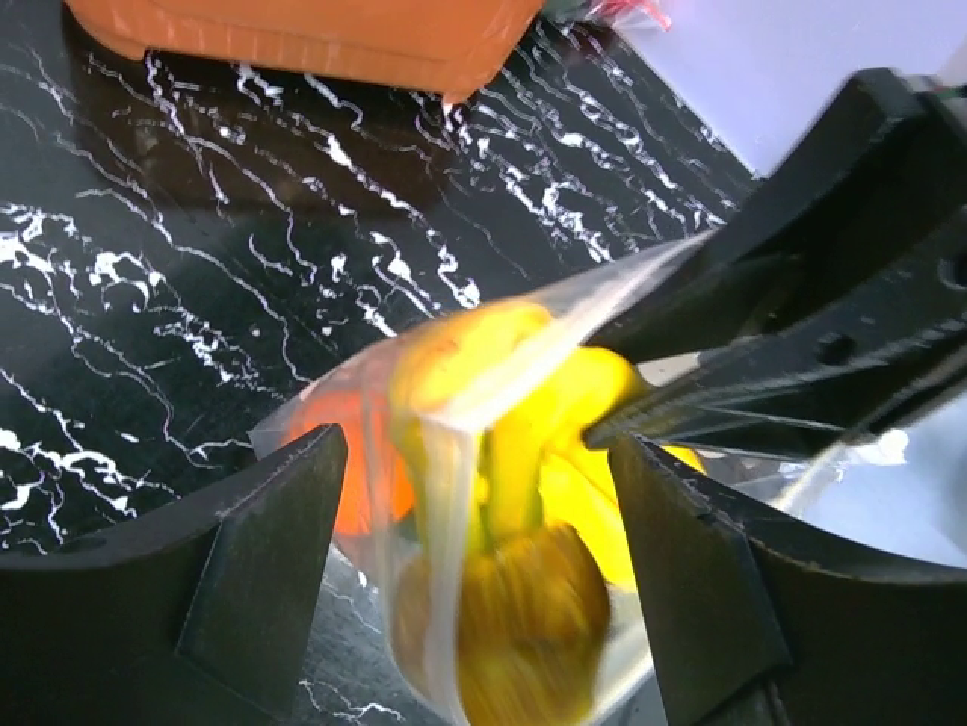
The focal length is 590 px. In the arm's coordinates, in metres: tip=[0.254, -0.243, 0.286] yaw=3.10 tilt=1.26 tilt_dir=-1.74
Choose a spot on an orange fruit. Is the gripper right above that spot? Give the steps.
Orange fruit: at (370, 466)
Going straight down, the gripper lands at: (478, 444)
Gap right in the picture ≈ -0.020 m
Gap up in the picture ≈ -0.001 m
Picture right, in the arm's axes = (cos(yaw), sin(yaw)) = (cos(3.10), sin(3.10)) = (-0.999, 0.042)
Picture up, in the arm's axes = (-sin(yaw), cos(yaw)) = (-0.042, -0.999)
Move = gap right × picture right + gap up × picture up = -0.020 × (-0.999, 0.042) + (-0.001) × (-0.042, -0.999) = (0.020, 0.000) m
Goal = tip + move = (0.254, -0.243) + (0.020, 0.000) = (0.274, -0.243) m
Distance to move = √(0.020² + 0.000²) = 0.02000 m
Lined up (within 0.02 m)? 0.02000 ≥ 0.02, so no
